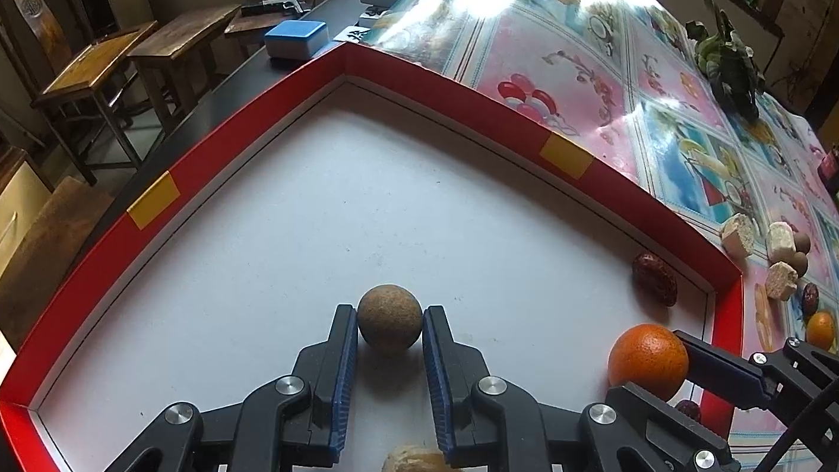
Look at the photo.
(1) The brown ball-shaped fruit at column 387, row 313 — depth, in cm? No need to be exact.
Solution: 11 centimetres or so.
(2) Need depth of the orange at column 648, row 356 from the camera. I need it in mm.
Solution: It's 104 millimetres away.
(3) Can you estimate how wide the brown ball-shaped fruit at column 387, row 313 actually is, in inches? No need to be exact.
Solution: Something like 1 inch.
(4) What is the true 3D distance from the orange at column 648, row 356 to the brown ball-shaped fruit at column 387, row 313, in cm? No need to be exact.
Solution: Best guess: 10 centimetres.
